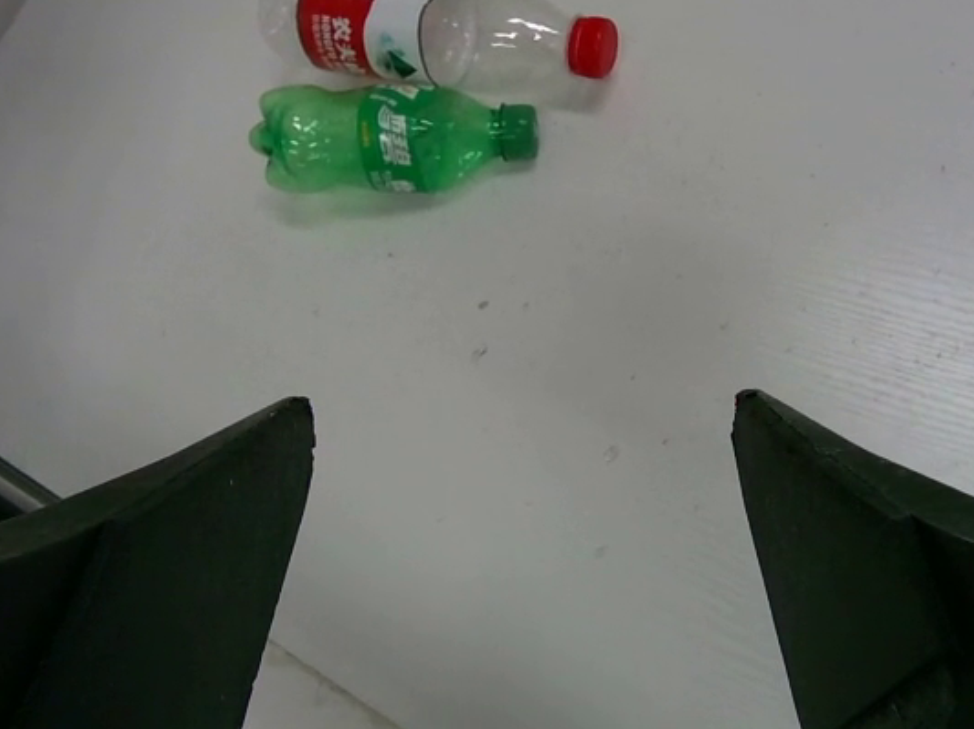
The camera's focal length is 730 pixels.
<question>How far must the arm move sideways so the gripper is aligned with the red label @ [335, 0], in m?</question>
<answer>left: 0.113 m</answer>
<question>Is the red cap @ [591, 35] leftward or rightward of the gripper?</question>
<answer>right</answer>
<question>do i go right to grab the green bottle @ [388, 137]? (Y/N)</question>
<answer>N</answer>
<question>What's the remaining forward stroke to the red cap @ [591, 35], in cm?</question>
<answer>27.3 cm</answer>
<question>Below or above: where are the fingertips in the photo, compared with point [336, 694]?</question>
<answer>above</answer>
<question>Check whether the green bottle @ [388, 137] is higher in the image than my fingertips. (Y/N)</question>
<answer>Y</answer>
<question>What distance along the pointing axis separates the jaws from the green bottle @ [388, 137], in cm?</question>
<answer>23.2 cm</answer>
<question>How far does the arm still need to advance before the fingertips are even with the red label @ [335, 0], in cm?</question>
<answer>31.6 cm</answer>
